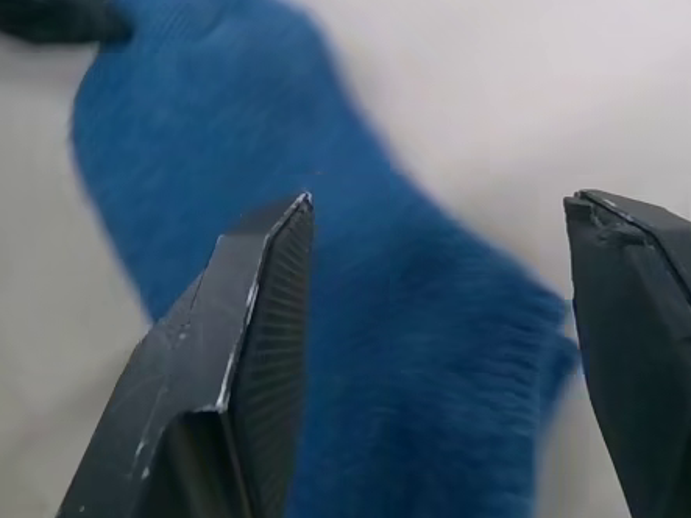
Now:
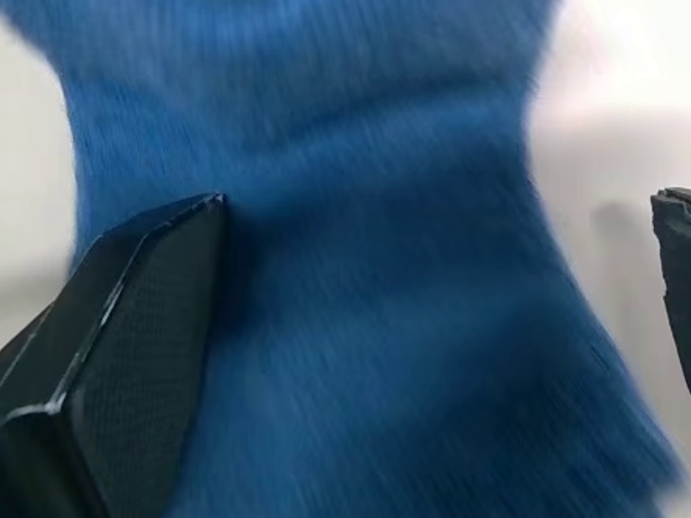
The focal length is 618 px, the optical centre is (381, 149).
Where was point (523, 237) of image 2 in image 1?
[453, 260]
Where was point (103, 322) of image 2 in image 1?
on the gripper
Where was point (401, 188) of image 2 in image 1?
[369, 259]
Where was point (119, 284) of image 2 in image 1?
on the gripper
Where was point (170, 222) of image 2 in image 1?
on the gripper
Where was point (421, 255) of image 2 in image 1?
[397, 294]
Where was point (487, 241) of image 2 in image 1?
[432, 270]
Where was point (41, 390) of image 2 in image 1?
on the gripper
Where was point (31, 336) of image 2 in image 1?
on the gripper
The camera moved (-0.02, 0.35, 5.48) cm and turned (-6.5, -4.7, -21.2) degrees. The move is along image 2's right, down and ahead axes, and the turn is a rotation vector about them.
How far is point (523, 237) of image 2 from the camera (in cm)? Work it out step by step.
Same point in image 1: (453, 260)
Lens distortion: small
With the camera's turn undone = (453, 260) rotated by (6.5, 4.7, 21.2) degrees = (470, 219)
Shift in x = 470 − 523 = -53 px
Pixels from centre = 470 − 381 = 89 px
Depth = (focal length × move right − pixels from centre × move ahead) / shift = (618 × (-0.02) − 89 × 5.48) / (-53) = (-12.36 − 487.72) / (-53) = -500.08 / (-53) = 9.4 cm
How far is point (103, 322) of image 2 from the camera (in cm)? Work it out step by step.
Same point in image 1: it moves with the camera, so can't triangulate
Depth by eye ≈ 6.3 cm
